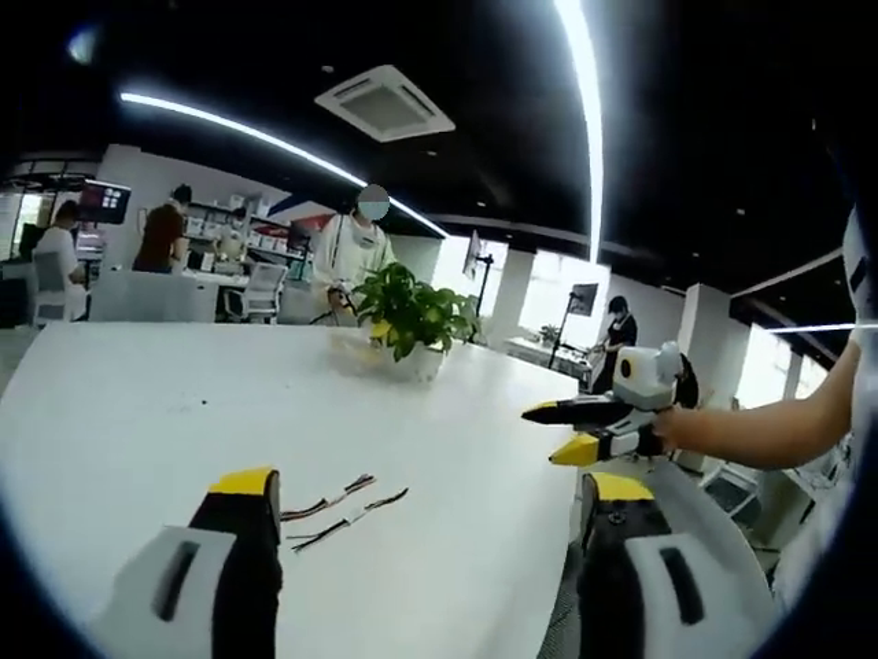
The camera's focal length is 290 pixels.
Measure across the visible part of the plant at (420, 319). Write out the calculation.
Physical span ≈ 33.2 cm
Edge pixels: (373, 271), (449, 348)
Apparent span = √((449 - 373)² + (348 - 271)²) = 108 px
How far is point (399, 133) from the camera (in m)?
2.375
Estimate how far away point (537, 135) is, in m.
2.127
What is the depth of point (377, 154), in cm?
334.8
